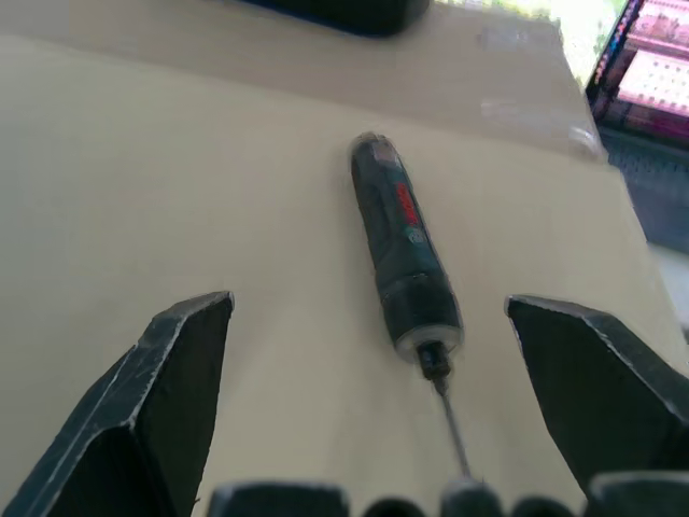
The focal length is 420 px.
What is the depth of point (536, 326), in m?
0.091
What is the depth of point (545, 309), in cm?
8.8
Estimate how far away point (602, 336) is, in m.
0.071
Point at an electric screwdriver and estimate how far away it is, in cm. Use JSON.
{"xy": [399, 254], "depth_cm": 21.2}
